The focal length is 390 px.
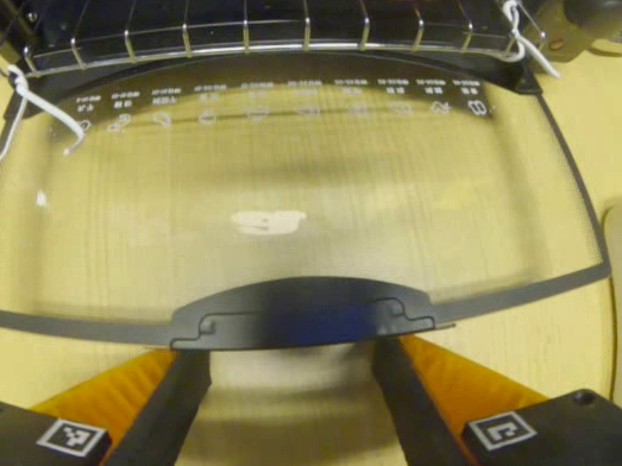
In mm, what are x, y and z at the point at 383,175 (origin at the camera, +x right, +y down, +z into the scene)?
(35, -30, 178)

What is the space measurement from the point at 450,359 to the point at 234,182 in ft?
0.411

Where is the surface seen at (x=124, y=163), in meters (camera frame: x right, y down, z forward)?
(-0.092, -0.036, 0.169)

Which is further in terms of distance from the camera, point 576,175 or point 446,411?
point 576,175

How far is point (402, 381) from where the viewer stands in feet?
0.387

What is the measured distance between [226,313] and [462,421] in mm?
86

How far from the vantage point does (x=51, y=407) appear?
81 millimetres

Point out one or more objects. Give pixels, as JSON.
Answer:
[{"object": "wire rack", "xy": [233, 26]}]

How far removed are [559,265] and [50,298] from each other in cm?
26.0

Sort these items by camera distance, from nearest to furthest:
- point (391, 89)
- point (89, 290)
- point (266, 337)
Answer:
point (266, 337)
point (89, 290)
point (391, 89)

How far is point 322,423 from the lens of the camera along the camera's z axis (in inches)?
6.02

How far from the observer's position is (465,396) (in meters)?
0.099

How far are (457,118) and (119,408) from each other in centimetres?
21.0

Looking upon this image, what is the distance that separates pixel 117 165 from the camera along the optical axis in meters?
0.168

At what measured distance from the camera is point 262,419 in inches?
5.97

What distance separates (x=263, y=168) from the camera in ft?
0.570

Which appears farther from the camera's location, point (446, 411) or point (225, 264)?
point (225, 264)

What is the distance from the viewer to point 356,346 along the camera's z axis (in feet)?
0.531
